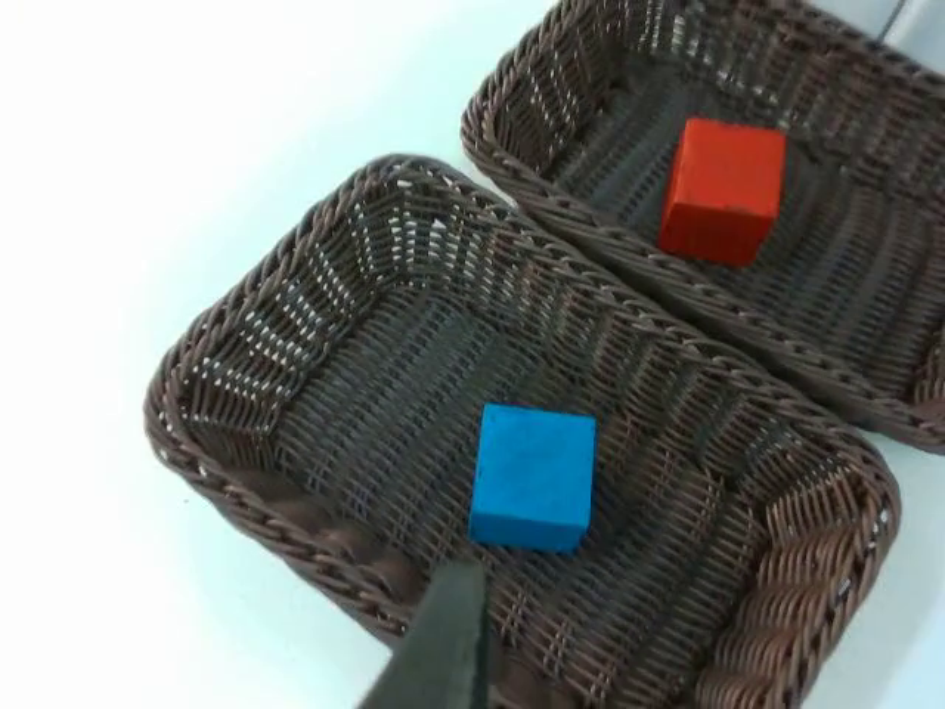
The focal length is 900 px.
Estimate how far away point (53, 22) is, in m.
0.548
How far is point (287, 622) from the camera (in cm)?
41.2
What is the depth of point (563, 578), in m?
0.411
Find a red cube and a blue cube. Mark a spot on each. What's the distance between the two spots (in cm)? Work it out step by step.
Red cube: pixel (724, 195), depth ≈ 43.3 cm
Blue cube: pixel (533, 486), depth ≈ 37.5 cm
Difference in the image plane ≈ 16.3 cm
Depth difference = 43.3 − 37.5 = 5.8 cm
Straight-line distance = √(difference in the image plane² + depth difference²) = √(16.3² + 5.8²) = 17.3 cm
